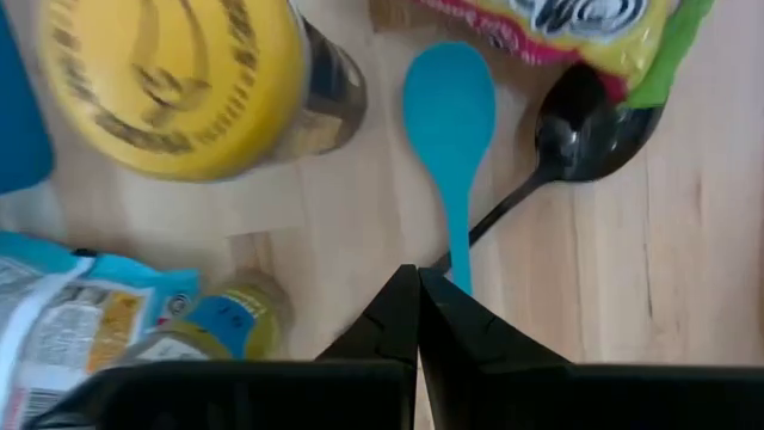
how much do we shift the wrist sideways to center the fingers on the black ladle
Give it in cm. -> 7.1 cm right
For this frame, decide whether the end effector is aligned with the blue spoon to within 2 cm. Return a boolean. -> False
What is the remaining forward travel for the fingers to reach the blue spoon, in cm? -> 6.4 cm
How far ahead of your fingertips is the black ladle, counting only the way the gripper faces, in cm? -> 5.7 cm
